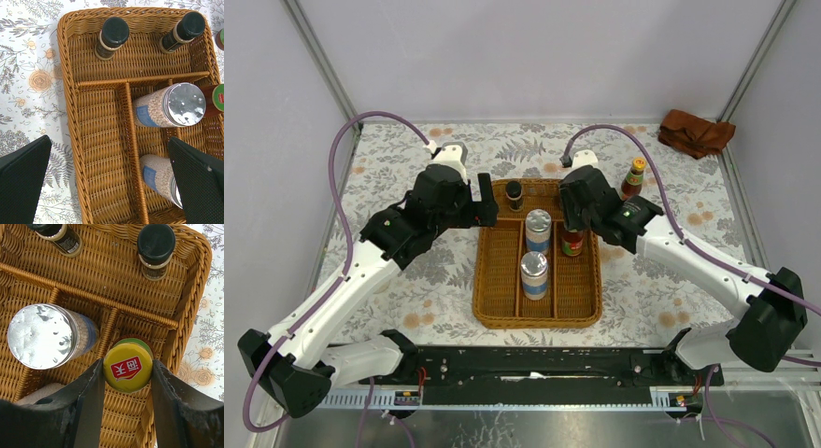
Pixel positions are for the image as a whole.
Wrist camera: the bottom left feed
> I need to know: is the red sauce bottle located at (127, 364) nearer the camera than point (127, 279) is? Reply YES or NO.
YES
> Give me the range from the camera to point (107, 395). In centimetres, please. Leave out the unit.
32.2
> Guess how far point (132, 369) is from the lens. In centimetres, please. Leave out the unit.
12.8
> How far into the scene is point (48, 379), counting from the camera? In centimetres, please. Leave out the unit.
33.0
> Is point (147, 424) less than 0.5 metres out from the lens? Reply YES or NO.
YES
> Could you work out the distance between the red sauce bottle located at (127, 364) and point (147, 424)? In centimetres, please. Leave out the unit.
17.5
